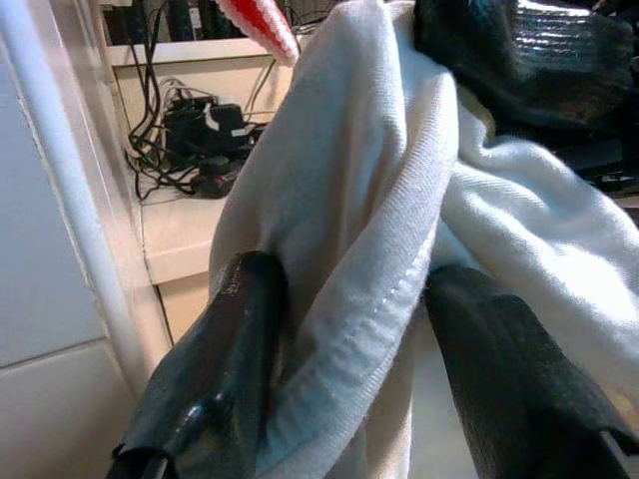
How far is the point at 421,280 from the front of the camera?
0.08 meters

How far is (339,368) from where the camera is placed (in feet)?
0.22

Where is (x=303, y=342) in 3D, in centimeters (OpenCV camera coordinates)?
(-0.4, 1.9, 7.3)

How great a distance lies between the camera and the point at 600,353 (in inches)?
3.46

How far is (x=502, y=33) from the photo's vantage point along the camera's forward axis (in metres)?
0.09

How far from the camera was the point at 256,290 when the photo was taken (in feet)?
0.25

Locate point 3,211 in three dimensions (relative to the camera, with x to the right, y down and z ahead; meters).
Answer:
(-0.135, -0.012, 0.170)

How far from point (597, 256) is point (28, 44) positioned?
20.7 centimetres

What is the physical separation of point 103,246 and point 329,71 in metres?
0.16

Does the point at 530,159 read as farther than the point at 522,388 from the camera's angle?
Yes

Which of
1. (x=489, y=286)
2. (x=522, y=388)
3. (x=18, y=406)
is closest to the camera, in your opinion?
(x=522, y=388)

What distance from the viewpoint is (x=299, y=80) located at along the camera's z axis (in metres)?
0.09

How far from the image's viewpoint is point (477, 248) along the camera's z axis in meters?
0.09

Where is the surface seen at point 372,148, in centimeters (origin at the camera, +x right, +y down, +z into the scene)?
(1.0, -1.8, 8.1)

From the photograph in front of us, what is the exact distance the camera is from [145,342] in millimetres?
243

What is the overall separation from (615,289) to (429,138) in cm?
5.9

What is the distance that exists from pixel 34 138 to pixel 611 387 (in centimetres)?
21.1

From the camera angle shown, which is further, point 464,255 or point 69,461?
point 69,461

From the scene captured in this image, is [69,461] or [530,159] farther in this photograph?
[69,461]

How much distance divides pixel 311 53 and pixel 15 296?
0.602 ft

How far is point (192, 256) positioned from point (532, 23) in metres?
0.42

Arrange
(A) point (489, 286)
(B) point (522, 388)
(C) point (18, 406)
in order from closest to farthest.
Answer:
(B) point (522, 388) → (A) point (489, 286) → (C) point (18, 406)

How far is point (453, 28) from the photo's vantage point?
85mm
